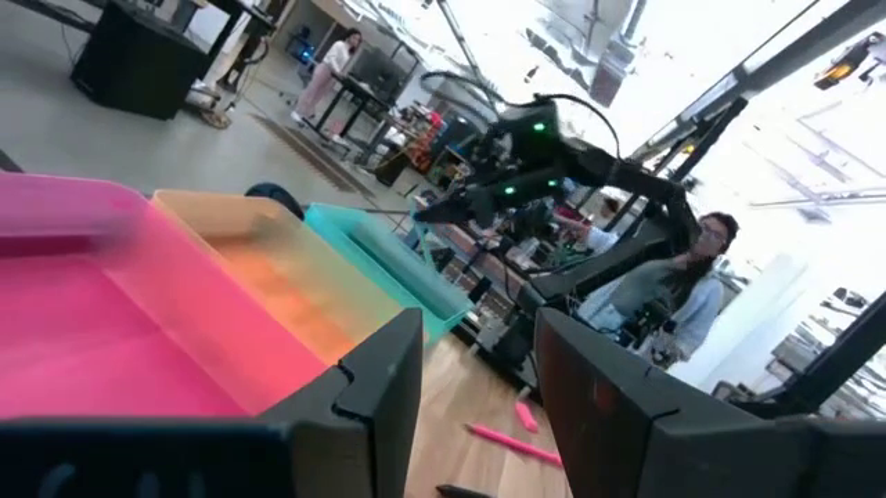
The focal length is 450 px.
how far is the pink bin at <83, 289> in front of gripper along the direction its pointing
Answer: 20.2cm
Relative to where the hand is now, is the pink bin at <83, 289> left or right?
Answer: Left
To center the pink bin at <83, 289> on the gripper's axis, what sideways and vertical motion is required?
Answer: 27.9cm to the left, then 8.2cm down
